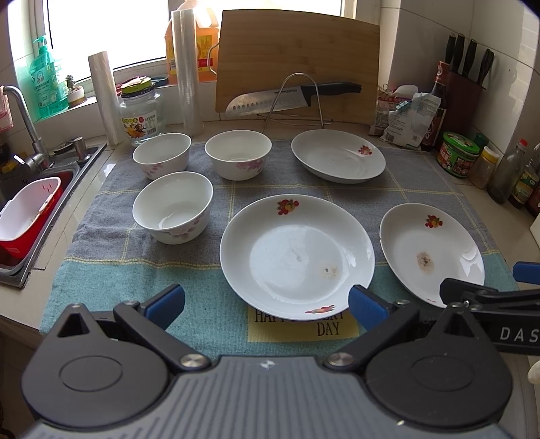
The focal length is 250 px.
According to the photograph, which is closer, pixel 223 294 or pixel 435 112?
pixel 223 294

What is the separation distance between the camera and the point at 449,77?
16.75 inches

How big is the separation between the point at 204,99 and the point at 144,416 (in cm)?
65.0

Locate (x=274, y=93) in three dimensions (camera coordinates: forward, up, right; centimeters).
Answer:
(48.3, 28.2, 1.6)

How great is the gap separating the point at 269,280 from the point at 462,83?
65.1cm

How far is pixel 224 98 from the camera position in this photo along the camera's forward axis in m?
0.499

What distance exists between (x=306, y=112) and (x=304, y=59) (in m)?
0.121

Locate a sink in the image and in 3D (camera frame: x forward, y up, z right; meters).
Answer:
[69,175], at (0.464, 0.123, -0.481)

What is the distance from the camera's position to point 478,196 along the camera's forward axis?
438 mm

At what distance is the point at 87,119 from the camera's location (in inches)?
21.61

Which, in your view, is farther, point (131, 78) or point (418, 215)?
point (131, 78)

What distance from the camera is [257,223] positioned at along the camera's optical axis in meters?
0.340

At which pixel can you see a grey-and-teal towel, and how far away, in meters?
(115, 204), 0.389 meters

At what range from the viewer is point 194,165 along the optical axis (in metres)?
0.450

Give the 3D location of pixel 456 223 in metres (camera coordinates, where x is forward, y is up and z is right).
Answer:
(0.325, 0.006, 0.306)

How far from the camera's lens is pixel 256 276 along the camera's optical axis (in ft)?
0.963

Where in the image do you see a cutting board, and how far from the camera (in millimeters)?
(297, 64), 459 millimeters

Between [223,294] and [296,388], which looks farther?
[223,294]

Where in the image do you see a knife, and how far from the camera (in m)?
[290,96], 0.484 m

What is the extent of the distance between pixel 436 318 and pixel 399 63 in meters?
0.678

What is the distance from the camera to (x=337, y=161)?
47.4 cm
